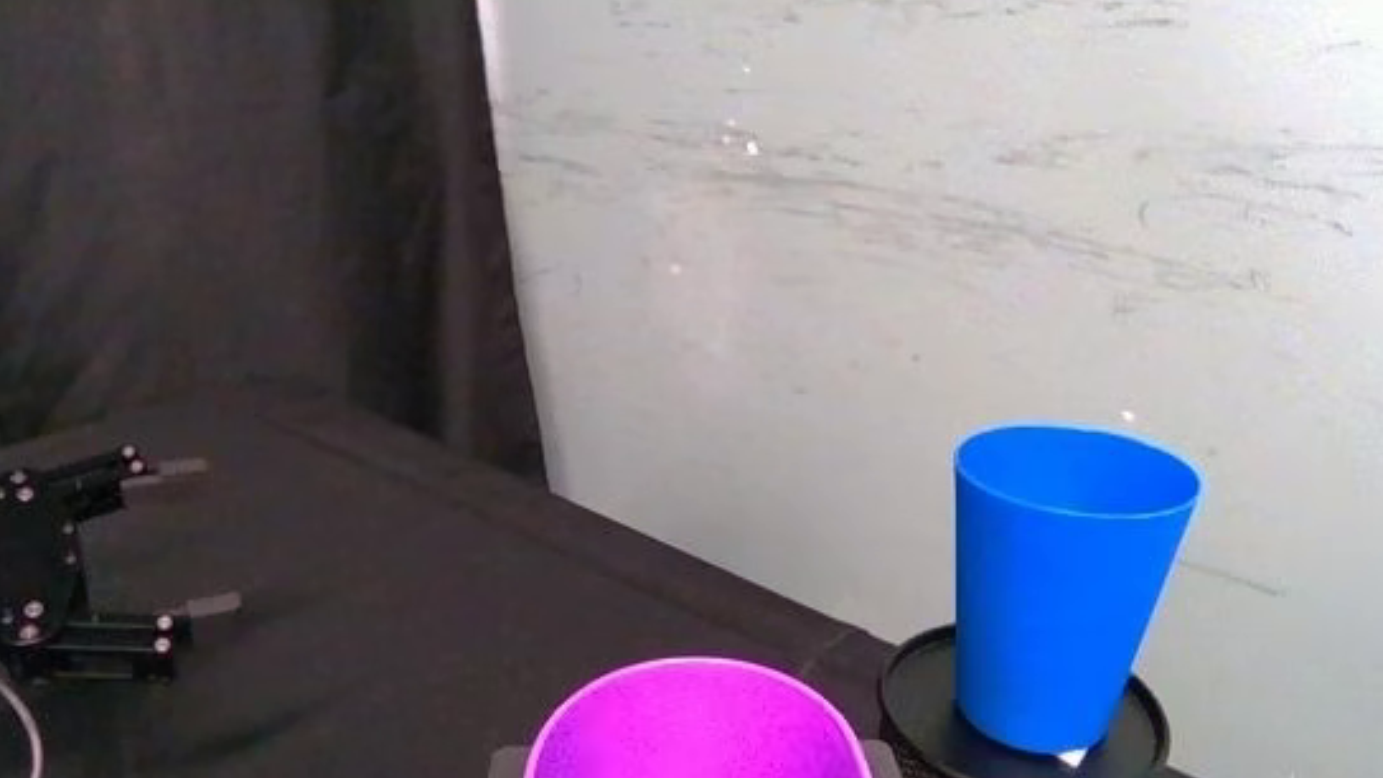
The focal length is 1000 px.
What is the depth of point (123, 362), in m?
0.800
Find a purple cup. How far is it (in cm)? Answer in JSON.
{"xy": [713, 761], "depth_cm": 16.9}
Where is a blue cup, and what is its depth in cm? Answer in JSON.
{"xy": [1069, 517], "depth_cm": 24.8}
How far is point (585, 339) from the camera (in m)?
1.027
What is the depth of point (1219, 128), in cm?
55.6
